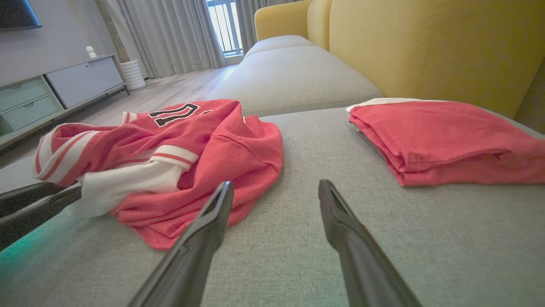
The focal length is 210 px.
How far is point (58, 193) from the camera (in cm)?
17.0
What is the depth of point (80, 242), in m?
0.196
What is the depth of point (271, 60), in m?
0.988
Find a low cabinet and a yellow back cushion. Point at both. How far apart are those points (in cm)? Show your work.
Low cabinet: pixel (64, 85), depth ≈ 181.4 cm
Yellow back cushion: pixel (425, 42), depth ≈ 44.3 cm
Difference across the image ≈ 227.9 cm
Depth difference = 181.4 - 44.3 = 137.1 cm
Total distance = sqrt(difference across the image^2 + depth difference^2) = sqrt(227.9^2 + 137.1^2) = 266.0 cm
